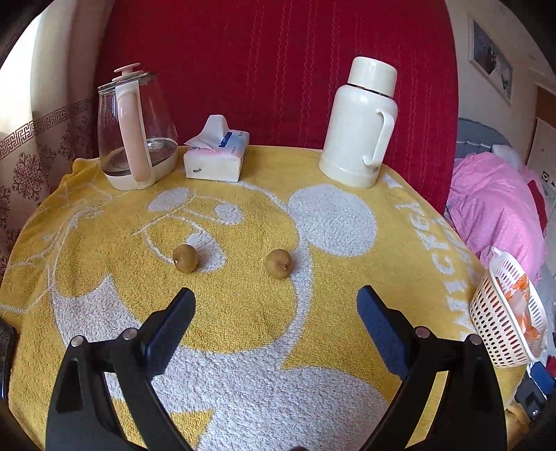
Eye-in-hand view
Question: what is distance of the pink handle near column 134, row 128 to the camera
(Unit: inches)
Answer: I'd estimate 7.7 in.

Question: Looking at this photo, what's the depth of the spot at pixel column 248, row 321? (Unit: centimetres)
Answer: 16.8 cm.

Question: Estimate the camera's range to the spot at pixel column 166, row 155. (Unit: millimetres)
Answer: Estimated at 306 mm.

